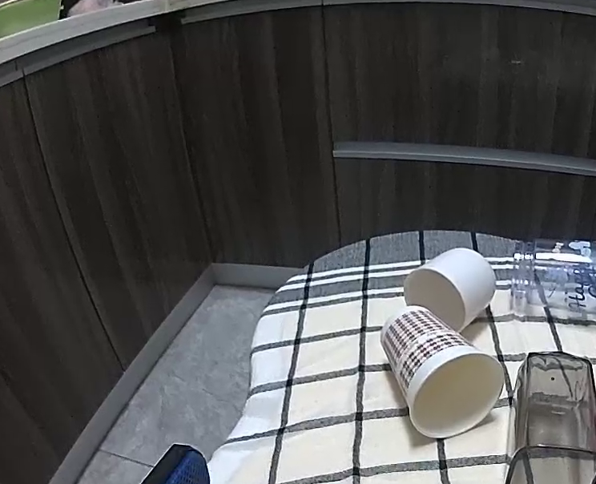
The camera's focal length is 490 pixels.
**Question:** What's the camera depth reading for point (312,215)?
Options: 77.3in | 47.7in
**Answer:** 47.7in

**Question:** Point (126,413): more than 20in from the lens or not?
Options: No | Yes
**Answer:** Yes

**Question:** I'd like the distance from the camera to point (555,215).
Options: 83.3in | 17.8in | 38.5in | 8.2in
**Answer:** 38.5in

